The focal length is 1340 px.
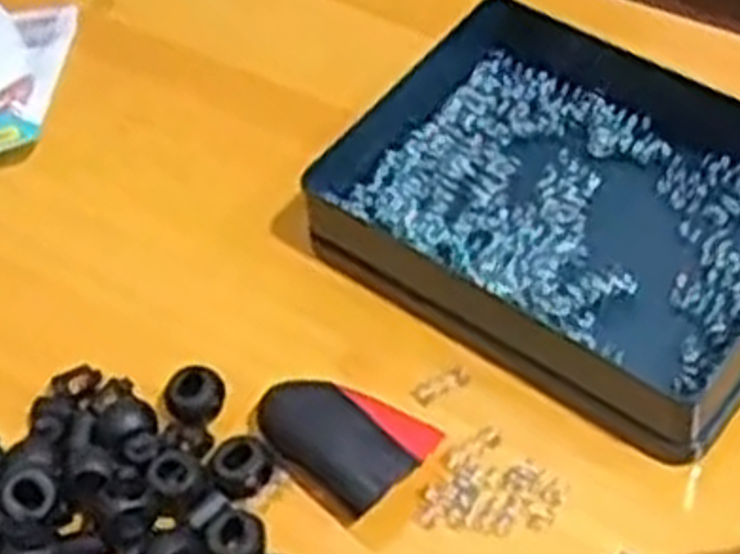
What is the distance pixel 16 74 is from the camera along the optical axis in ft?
1.666

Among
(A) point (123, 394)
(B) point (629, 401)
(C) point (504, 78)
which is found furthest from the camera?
(C) point (504, 78)

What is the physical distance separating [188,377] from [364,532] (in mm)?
72

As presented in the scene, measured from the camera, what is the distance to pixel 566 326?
1.326 feet

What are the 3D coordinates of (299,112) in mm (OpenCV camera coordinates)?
(-25, -59, 481)

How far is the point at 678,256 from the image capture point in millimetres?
414

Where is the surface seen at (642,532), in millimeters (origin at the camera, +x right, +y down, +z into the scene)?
(74, 70, 365)

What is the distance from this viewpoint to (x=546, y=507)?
0.375m

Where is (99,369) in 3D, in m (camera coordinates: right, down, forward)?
(-0.084, 0.029, 0.426)

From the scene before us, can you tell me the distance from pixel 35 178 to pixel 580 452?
0.715 ft

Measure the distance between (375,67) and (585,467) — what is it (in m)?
0.180

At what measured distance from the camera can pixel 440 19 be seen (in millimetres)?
496

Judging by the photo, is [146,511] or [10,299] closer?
[146,511]

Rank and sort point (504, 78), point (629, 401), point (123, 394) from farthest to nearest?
point (504, 78)
point (123, 394)
point (629, 401)

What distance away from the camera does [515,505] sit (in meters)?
0.377

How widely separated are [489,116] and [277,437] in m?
0.139

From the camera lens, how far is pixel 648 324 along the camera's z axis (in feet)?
1.320

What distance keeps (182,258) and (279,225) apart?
0.034 meters

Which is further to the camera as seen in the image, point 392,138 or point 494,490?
point 392,138

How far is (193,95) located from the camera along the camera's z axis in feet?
1.622

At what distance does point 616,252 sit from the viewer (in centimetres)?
41.7

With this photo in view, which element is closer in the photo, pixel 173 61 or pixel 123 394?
pixel 123 394

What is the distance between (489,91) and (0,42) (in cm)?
19.0
